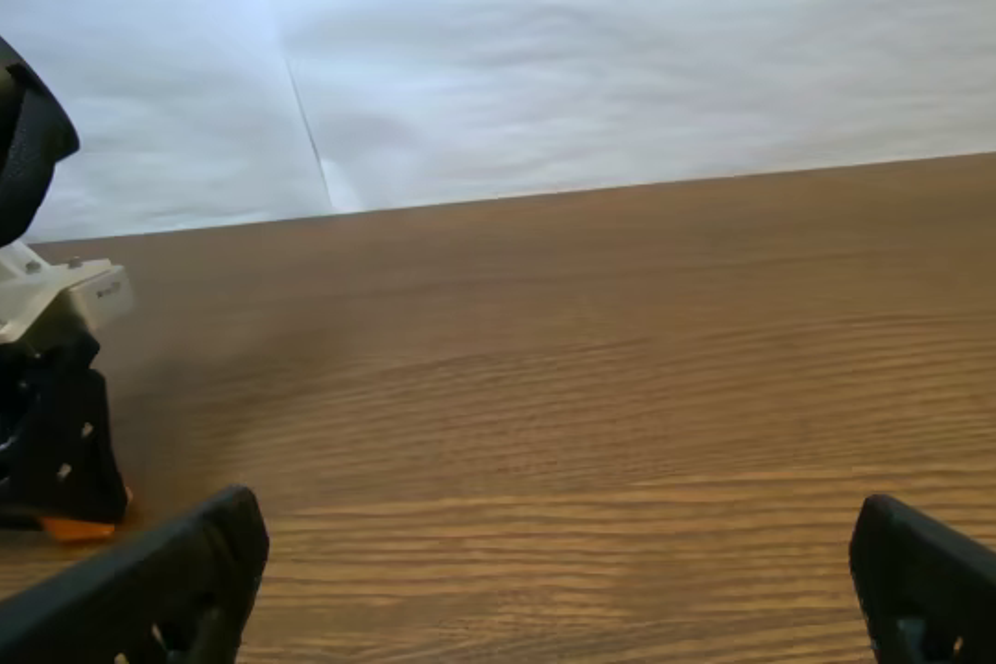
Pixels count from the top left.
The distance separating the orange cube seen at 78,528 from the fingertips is 32 cm.
